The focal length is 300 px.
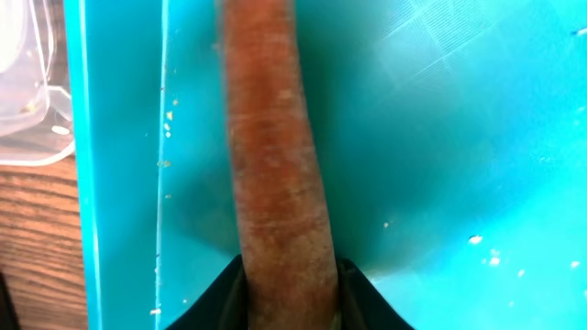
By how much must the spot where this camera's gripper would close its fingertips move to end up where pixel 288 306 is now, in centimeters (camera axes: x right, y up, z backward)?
(0.0, -0.2, 2.1)

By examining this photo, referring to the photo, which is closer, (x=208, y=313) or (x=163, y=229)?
(x=208, y=313)

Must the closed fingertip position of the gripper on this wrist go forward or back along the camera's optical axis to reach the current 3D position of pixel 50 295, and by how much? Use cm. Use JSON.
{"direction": "forward", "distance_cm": 2.2}

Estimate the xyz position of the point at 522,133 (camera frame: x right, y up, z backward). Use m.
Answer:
(0.062, 0.009, -0.080)

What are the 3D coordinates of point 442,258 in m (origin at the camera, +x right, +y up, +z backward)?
(0.047, -0.030, -0.094)

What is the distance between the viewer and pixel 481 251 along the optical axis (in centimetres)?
9.2

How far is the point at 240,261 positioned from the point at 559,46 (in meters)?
0.101

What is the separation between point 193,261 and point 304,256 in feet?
0.164

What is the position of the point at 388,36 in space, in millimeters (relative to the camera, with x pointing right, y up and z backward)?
(24, 33, -76)

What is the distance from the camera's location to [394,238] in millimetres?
94

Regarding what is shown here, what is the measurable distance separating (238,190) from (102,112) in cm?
4.1

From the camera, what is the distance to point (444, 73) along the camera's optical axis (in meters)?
0.078

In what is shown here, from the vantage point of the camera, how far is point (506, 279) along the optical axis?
0.095m

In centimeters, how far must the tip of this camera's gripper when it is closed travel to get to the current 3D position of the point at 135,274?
5.5

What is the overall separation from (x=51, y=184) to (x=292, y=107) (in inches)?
3.51

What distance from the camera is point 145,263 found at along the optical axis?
0.104m

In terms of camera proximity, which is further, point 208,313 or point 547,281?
point 547,281

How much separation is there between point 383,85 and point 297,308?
0.204 feet

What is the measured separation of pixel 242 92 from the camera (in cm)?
7.3

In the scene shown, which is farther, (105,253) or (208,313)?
(105,253)

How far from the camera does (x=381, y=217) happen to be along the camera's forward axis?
92mm

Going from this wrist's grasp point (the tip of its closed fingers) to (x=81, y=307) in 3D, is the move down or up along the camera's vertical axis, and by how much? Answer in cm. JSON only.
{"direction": "down", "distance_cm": 2.3}

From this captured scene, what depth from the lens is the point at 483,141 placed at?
8.2 cm

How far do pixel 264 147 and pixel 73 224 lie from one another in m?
0.082

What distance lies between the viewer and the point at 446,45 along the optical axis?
0.075 m
